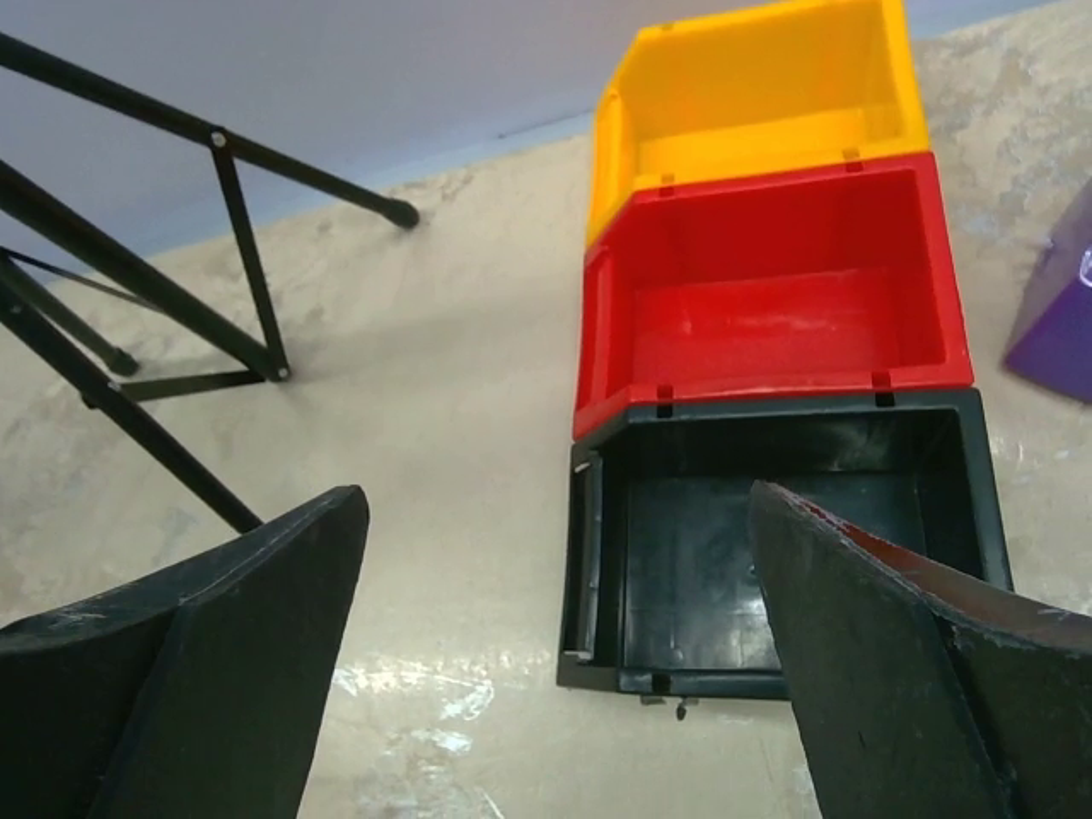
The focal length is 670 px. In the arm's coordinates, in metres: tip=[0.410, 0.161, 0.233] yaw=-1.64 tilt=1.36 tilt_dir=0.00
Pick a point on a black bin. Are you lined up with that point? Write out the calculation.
Black bin: at (666, 613)
Going straight down, the gripper lands at: (690, 644)
Error right in the image: about -0.010 m
Error up in the image: about 0.015 m
Image right, in the arm's axes = (cos(yaw), sin(yaw)) = (cos(-1.64), sin(-1.64)) = (-0.069, -0.998)
Image up, in the arm's axes = (-sin(yaw), cos(yaw)) = (0.998, -0.069)
Move = error right * image right + error up * image up = -0.010 * (-0.069, -0.998) + 0.015 * (0.998, -0.069) = (0.016, 0.009) m
Goal = tip + move = (0.410, 0.161) + (0.016, 0.009) = (0.426, 0.170) m
Distance to move = sqrt(0.016^2 + 0.009^2) = 0.018 m
Lined up (within 0.02 m)? 0.018 < 0.02, so yes
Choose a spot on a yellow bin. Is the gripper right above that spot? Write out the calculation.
Yellow bin: at (797, 84)
Going straight down, the gripper lands at: (690, 644)
Error right in the image: about 0.101 m
Error up in the image: about 0.318 m
Image right, in the arm's axes = (cos(yaw), sin(yaw)) = (cos(-1.64), sin(-1.64)) = (-0.069, -0.998)
Image up, in the arm's axes = (-sin(yaw), cos(yaw)) = (0.998, -0.069)
Move = error right * image right + error up * image up = 0.101 * (-0.069, -0.998) + 0.318 * (0.998, -0.069) = (0.310, -0.123) m
Goal = tip + move = (0.410, 0.161) + (0.310, -0.123) = (0.720, 0.038) m
Distance to move = sqrt(0.310^2 + (-0.123)^2) = 0.334 m
Lined up (within 0.02 m)? 0.334 >= 0.02, so no
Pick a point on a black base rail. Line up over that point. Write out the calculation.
Black base rail: at (31, 205)
Going straight down, the gripper lands at: (690, 644)
Error right in the image: about -0.255 m
Error up in the image: about 0.175 m
Image right, in the arm's axes = (cos(yaw), sin(yaw)) = (cos(-1.64), sin(-1.64)) = (-0.069, -0.998)
Image up, in the arm's axes = (-sin(yaw), cos(yaw)) = (0.998, -0.069)
Move = error right * image right + error up * image up = -0.255 * (-0.069, -0.998) + 0.175 * (0.998, -0.069) = (0.192, 0.242) m
Goal = tip + move = (0.410, 0.161) + (0.192, 0.242) = (0.602, 0.403) m
Distance to move = sqrt(0.192^2 + 0.242^2) = 0.309 m
Already lined up (within 0.02 m)? 0.309 >= 0.02, so no
